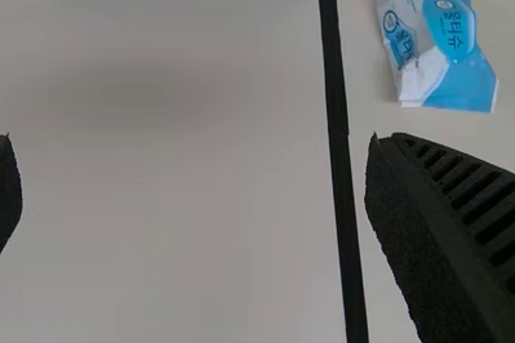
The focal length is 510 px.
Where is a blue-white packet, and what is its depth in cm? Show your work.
Pixel: (442, 71)
Endpoints: (389, 60), (476, 37)
Apparent size = sqrt((476 - 389)^2 + (60 - 37)^2) = 90 px
True size: about 7.9 cm
Depth = focal length * true size / apparent size = 510 * 7.9 / 90 = 44.8 cm
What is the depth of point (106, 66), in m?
0.500
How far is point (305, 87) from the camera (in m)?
0.493
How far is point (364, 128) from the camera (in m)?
0.476
